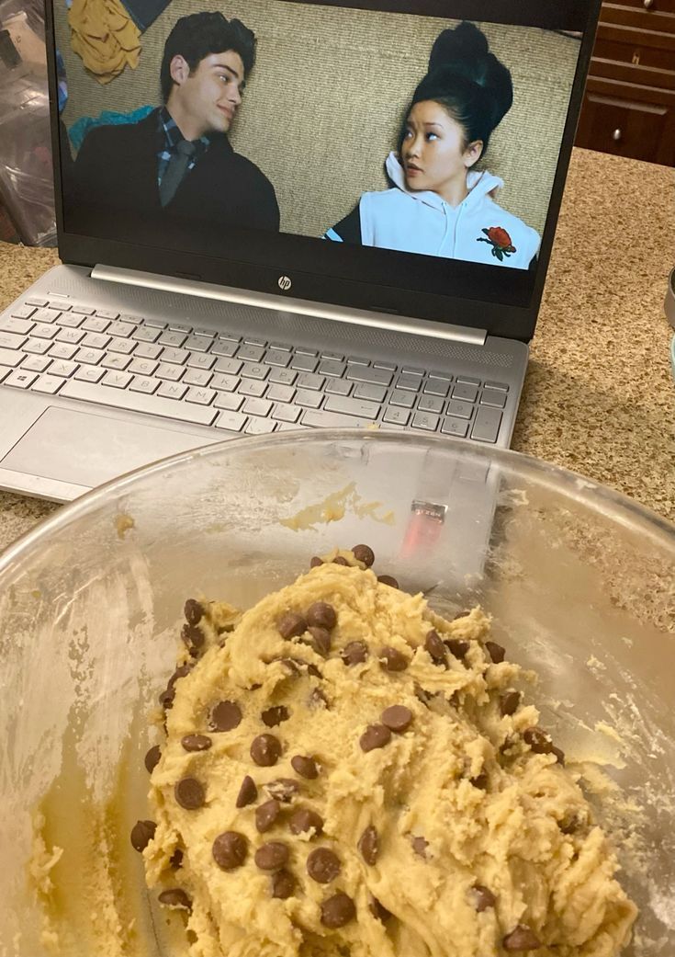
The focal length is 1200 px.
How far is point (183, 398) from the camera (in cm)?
80.5
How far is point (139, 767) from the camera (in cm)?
64.4
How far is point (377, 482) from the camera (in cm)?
70.1
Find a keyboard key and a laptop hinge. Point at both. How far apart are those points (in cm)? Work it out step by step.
Keyboard key: at (137, 401), depth ≈ 79.9 cm
Laptop hinge: at (292, 305), depth ≈ 88.7 cm
Difference across the image ≈ 12.5 cm
Depth difference = 88.7 - 79.9 = 8.8 cm
Distance = sqrt(difference across the image^2 + depth difference^2) = sqrt(12.5^2 + 8.8^2) = 15.3 cm
